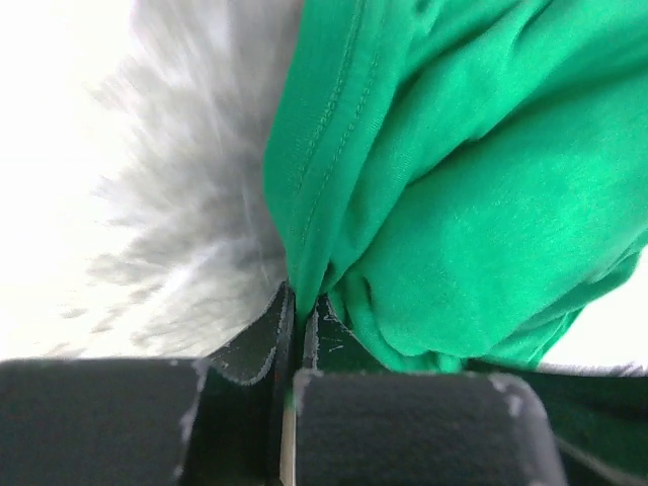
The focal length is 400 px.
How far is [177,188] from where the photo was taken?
0.437ft

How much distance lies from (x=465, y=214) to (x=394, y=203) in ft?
0.09

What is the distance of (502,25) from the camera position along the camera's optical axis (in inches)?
5.21

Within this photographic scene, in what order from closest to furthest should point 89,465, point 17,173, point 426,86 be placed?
point 89,465, point 17,173, point 426,86

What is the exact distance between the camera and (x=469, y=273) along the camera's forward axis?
0.15 meters

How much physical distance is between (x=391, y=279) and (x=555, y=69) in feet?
0.32

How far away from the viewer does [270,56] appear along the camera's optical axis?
0.13m

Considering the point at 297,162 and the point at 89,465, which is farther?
the point at 297,162

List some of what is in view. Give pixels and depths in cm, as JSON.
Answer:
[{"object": "green t-shirt", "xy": [446, 182], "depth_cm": 14.5}]

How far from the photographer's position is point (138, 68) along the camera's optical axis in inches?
4.38

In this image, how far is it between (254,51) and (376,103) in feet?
0.14

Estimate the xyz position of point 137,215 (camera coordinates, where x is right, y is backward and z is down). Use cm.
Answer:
(-6.2, -13.1, -1.0)

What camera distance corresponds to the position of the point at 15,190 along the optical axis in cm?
11.2

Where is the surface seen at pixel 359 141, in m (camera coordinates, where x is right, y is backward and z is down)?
(0.012, -0.122, -0.032)

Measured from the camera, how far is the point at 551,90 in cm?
14.8

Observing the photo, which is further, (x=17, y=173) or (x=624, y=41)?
(x=624, y=41)

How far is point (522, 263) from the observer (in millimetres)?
152

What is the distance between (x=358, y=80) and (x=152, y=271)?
0.319ft
